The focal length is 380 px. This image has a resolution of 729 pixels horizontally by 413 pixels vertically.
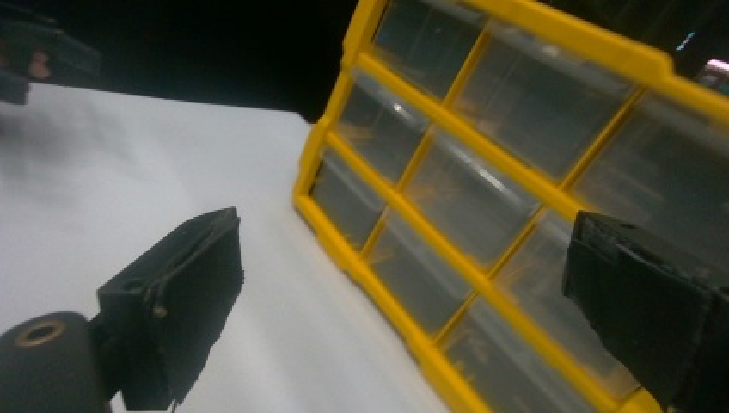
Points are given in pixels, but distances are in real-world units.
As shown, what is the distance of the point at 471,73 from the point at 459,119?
39 millimetres

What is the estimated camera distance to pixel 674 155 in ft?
0.740

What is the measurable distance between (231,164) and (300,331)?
0.275m

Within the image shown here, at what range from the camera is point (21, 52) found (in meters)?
0.349

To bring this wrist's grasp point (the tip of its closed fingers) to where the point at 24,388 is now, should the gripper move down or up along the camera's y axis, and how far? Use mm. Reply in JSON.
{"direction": "down", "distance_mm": 17}

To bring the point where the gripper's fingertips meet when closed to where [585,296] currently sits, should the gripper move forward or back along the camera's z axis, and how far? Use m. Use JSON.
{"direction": "back", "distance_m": 0.027}

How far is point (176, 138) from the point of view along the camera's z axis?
0.518 meters

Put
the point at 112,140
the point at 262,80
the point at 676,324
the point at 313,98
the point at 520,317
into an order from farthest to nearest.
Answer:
the point at 313,98 > the point at 262,80 > the point at 112,140 > the point at 520,317 > the point at 676,324

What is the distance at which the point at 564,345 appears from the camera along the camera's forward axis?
27.5 centimetres

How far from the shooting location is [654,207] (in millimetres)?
235

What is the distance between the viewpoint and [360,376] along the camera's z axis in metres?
0.335

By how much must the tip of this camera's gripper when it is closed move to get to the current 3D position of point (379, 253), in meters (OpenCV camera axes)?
(0.008, 0.046, 0.295)

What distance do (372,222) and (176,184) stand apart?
23.7cm

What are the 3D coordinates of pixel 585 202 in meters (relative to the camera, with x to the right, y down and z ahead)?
(0.156, -0.003, 0.262)

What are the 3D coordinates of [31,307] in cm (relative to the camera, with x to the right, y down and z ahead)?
(-24.2, 7.4, 27.1)

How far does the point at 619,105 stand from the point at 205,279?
270mm

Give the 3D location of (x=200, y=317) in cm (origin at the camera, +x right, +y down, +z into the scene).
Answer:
(-3.3, 2.3, 7.6)

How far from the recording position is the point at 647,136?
0.234 meters

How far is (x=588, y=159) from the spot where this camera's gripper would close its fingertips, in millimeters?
209

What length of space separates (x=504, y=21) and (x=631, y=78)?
0.336ft

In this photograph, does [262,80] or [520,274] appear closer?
[520,274]

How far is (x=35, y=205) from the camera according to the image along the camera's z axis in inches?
13.40

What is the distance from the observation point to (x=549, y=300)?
281mm

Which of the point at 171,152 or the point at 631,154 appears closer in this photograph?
the point at 631,154

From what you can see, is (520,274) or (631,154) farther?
(520,274)

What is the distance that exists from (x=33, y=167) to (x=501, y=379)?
1.614 ft

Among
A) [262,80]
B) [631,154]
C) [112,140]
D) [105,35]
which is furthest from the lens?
[262,80]
